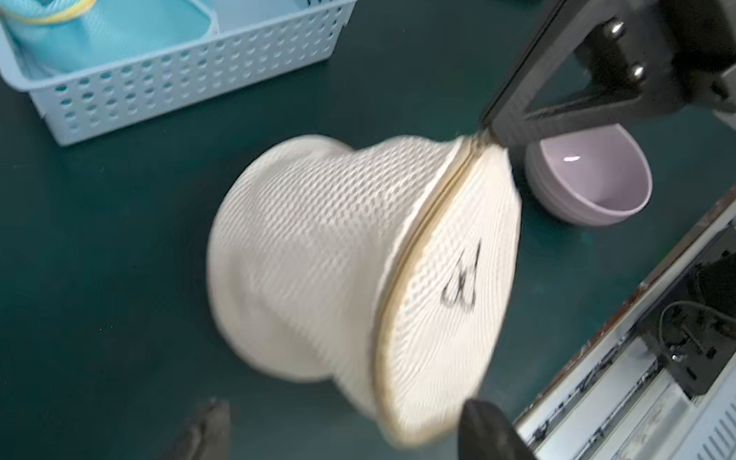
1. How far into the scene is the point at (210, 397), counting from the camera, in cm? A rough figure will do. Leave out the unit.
33
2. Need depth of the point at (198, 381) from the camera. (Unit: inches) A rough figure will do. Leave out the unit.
13
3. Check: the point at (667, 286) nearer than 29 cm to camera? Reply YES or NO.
NO.
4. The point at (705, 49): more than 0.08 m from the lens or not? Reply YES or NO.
YES.
